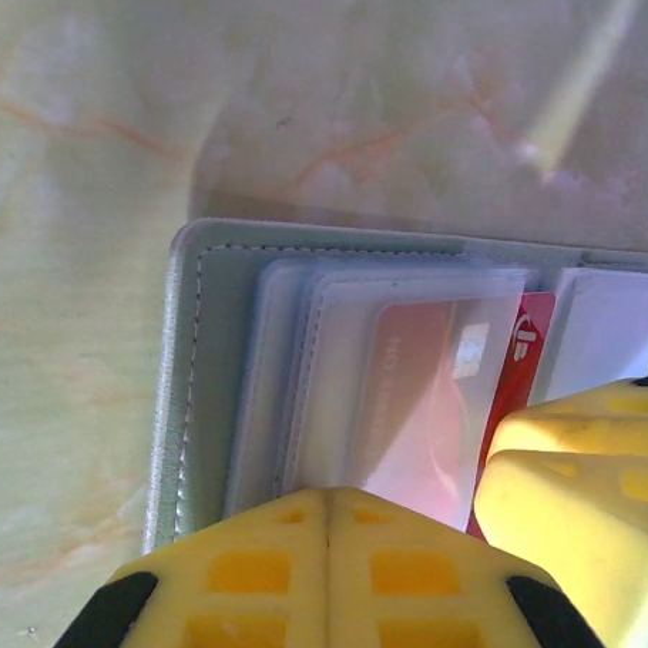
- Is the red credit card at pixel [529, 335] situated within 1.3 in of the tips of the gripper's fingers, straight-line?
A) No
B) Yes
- A) No
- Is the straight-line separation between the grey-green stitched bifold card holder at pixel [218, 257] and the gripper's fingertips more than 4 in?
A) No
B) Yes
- A) No
